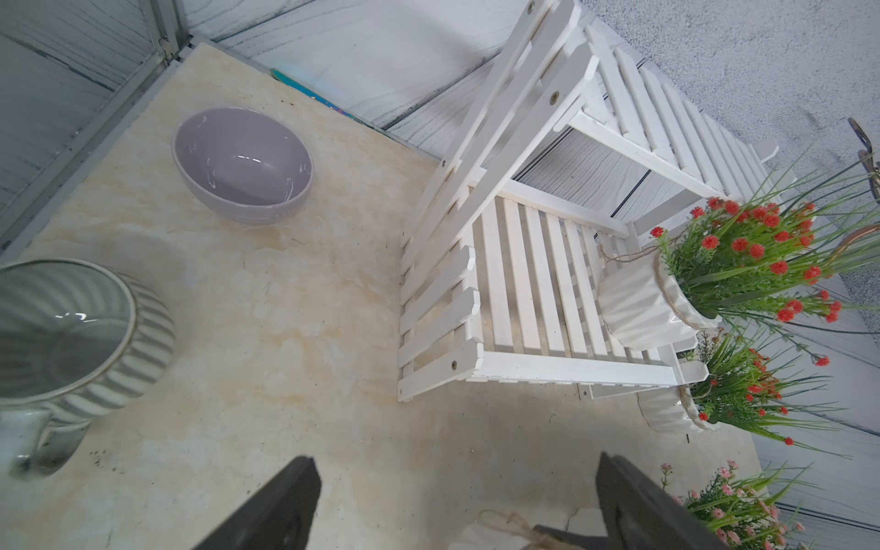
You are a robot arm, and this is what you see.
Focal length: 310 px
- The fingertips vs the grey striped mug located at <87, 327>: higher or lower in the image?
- lower
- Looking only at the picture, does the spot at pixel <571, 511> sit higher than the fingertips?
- no
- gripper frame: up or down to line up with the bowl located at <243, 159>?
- up
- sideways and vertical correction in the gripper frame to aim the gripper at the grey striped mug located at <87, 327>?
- 28 cm left and 4 cm down
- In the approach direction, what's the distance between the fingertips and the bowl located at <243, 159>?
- 30 cm
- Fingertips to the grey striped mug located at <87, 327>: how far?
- 31 cm
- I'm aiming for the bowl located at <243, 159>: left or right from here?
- left
